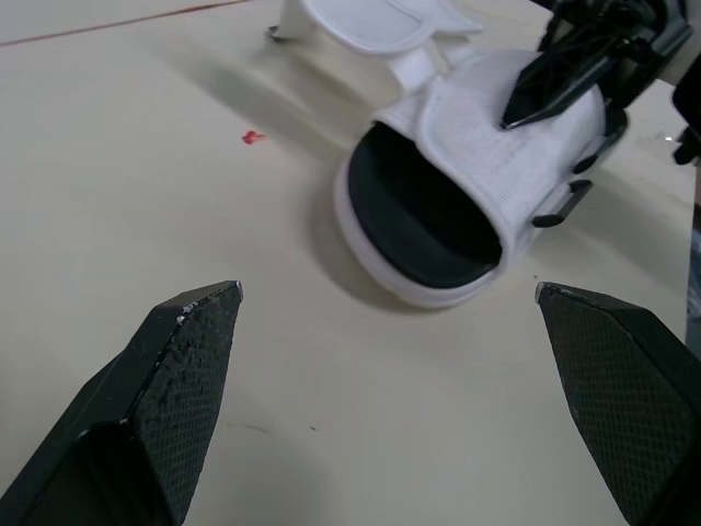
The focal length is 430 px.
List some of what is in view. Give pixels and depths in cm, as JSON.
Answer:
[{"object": "sandal", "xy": [472, 187], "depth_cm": 18.3}]

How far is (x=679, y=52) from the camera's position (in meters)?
0.211

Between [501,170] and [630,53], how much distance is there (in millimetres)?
90

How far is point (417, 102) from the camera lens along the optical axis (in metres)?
0.209

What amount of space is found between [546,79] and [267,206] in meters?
0.144

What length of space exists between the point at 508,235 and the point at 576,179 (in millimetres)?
70

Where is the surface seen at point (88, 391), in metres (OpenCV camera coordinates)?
(-0.038, 0.018, 0.061)

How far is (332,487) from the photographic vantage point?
12.2cm

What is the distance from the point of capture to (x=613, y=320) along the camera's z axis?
0.073m

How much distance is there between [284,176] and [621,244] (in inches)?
8.42

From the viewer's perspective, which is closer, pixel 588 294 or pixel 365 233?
pixel 588 294

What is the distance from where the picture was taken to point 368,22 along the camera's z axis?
22.0 cm

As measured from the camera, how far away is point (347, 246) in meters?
0.206

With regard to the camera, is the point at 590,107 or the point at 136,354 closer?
the point at 136,354

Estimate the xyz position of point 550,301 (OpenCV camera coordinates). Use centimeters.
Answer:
(4.5, 0.9, 9.8)

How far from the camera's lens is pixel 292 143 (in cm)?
24.2

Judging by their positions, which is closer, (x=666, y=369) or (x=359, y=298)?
(x=666, y=369)

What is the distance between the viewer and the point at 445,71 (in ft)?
0.773
